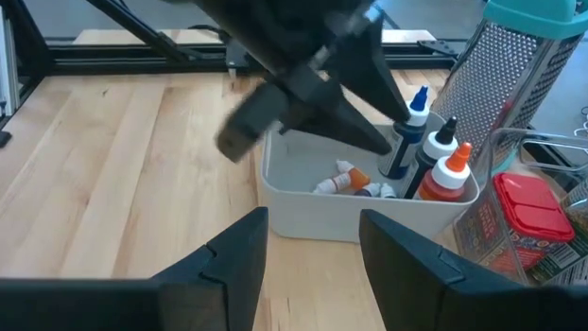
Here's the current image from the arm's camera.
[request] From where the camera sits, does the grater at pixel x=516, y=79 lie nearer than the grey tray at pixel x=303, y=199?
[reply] no
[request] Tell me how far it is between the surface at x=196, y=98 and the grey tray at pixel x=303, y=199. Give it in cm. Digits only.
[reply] 30.6
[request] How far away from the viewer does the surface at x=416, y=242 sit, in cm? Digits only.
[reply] 7.7
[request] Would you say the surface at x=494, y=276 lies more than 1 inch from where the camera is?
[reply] yes
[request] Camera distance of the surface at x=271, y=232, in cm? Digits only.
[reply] 32.1
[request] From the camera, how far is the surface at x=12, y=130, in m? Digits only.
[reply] 0.408
